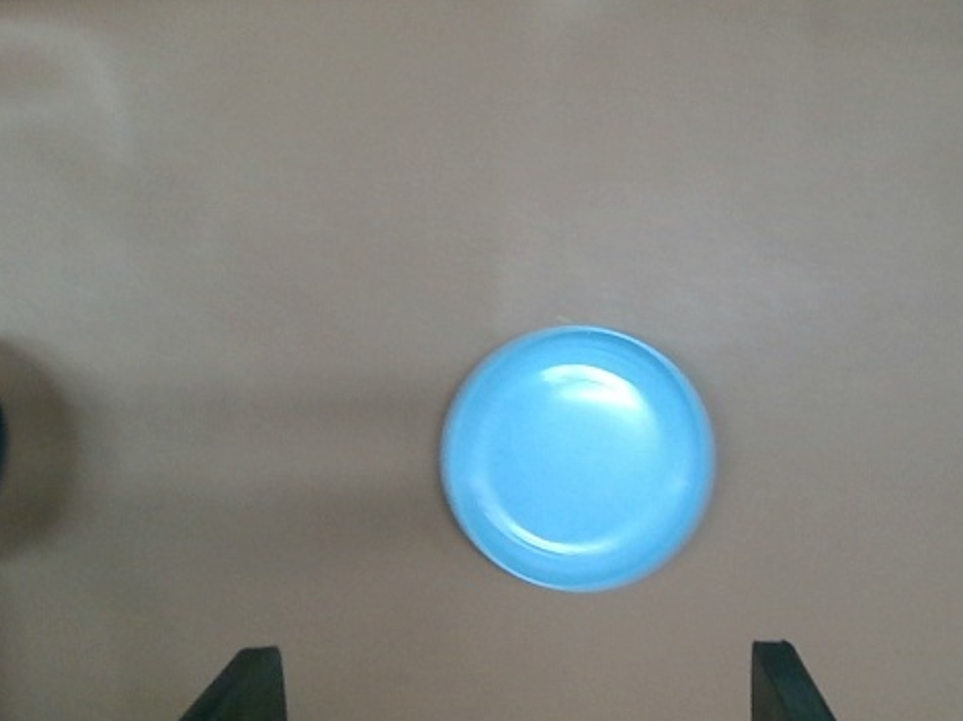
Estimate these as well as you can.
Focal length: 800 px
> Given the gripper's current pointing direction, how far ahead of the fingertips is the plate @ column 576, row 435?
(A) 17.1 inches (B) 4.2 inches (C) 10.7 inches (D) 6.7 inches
A
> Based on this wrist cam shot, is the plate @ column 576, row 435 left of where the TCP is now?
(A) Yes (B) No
B
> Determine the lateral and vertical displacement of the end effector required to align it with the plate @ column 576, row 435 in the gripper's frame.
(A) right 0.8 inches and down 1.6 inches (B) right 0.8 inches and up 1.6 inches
A
